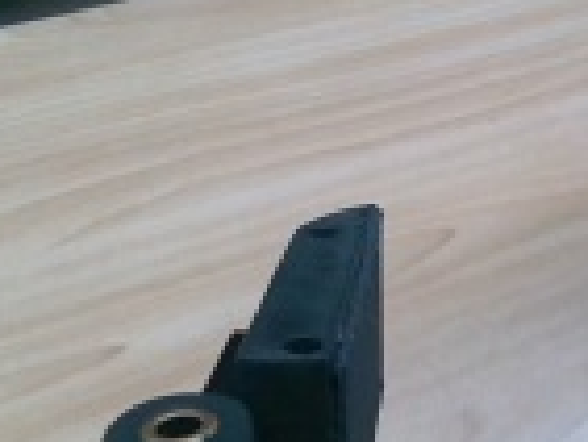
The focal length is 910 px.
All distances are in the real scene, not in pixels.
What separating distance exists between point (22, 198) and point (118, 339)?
7.0 cm

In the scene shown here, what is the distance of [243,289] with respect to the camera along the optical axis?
0.260 m

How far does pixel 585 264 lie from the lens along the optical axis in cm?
25.5

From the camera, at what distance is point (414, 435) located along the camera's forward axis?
0.219 metres

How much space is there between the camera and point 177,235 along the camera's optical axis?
0.913 ft

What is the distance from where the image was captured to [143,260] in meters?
0.272

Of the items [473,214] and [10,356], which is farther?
[473,214]

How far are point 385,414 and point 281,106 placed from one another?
0.440 ft

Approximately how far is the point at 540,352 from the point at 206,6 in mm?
211

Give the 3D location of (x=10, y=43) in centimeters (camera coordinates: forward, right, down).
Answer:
(36.3, -10.5, -6.7)

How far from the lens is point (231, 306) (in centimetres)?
25.6

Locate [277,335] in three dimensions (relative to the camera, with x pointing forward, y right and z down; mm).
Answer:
(77, -1, 10)

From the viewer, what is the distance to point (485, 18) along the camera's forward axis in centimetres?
35.4

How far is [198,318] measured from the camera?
25.4 cm

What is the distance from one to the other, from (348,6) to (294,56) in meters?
0.040

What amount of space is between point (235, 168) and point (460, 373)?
0.107m

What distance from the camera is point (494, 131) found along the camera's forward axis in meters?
0.303

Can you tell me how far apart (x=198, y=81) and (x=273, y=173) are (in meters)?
0.060

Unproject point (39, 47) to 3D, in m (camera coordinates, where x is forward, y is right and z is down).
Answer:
(0.360, -0.093, -0.065)
